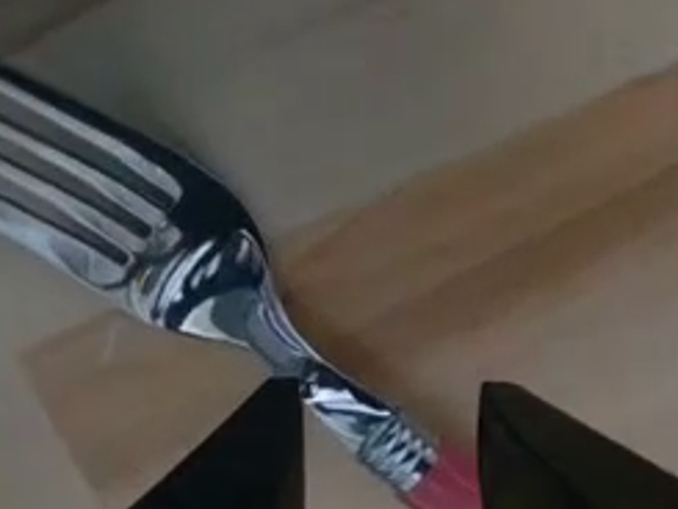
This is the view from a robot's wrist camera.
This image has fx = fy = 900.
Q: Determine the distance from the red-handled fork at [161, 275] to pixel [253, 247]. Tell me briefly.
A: It's about 0.6 inches.
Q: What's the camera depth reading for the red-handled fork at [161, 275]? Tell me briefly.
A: It's roughly 5.6 inches from the lens.
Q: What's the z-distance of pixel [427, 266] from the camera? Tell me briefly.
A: I'd estimate 5.6 inches.
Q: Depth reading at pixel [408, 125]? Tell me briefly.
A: Looks like 5.4 inches.
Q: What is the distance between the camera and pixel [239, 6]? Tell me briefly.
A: Roughly 5.3 inches from the viewpoint.
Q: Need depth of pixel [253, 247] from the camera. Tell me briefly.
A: Around 5.6 inches.
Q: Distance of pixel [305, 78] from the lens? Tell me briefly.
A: 5.4 inches or so.
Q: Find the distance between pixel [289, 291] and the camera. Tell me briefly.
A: Maybe 5.7 inches.
